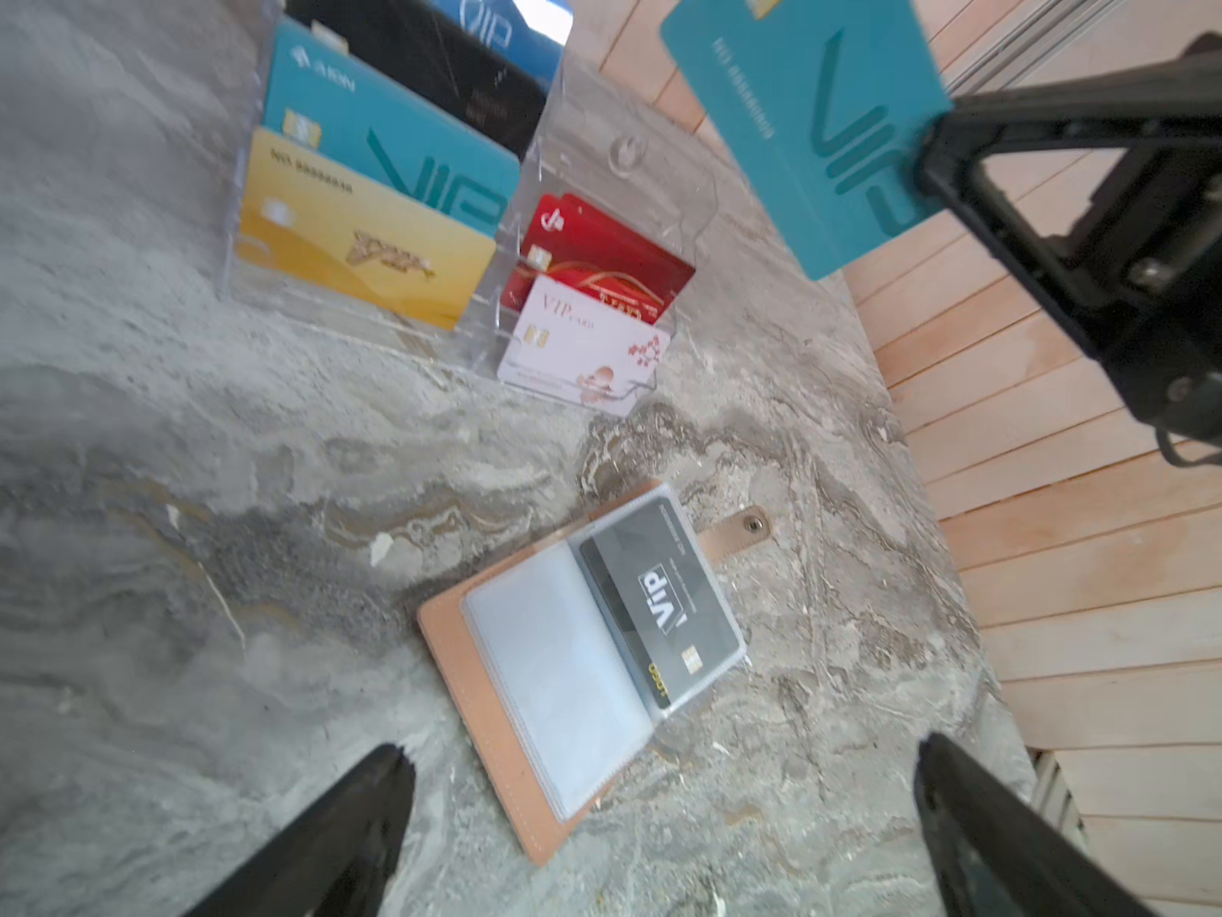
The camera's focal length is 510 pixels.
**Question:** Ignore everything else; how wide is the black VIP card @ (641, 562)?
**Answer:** Approximately 5.6 cm.

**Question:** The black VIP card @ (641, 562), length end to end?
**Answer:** Approximately 8.7 cm.

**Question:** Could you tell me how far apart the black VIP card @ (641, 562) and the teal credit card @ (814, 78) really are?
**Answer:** Approximately 19.6 cm.

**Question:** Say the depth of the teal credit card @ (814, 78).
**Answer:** Approximately 13.8 cm.

